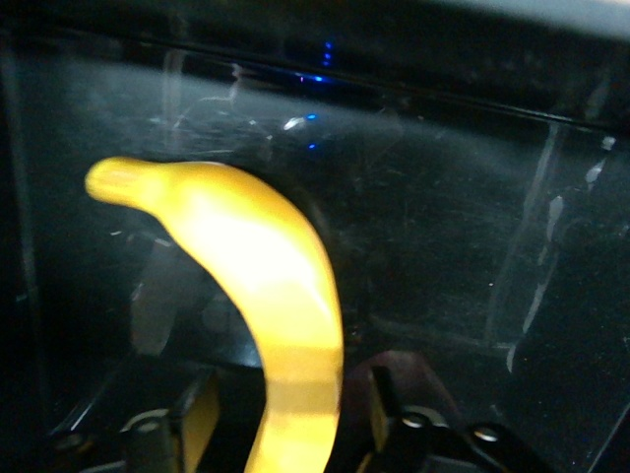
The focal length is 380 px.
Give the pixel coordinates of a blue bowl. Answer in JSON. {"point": null}
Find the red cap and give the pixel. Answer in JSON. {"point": null}
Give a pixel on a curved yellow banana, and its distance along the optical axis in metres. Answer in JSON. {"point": [265, 286], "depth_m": 0.13}
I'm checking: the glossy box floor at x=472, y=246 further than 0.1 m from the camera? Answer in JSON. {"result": true}
